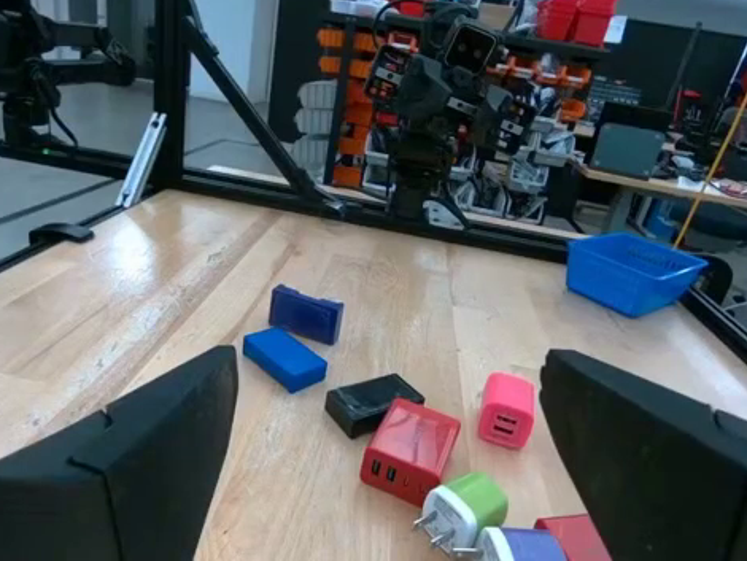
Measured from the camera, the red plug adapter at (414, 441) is 30 centimeters away.
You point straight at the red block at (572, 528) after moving 11 centimeters to the right and 15 centimeters down.
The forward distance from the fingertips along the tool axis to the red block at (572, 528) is 10 centimeters.
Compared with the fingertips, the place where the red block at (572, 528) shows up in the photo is lower.
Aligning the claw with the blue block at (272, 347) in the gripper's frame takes 6 centimeters to the left and 13 centimeters down.
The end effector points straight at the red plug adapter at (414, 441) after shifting 3 centimeters to the right and 14 centimeters down.
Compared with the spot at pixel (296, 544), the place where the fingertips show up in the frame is higher.
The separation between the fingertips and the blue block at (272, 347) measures 29 centimeters.
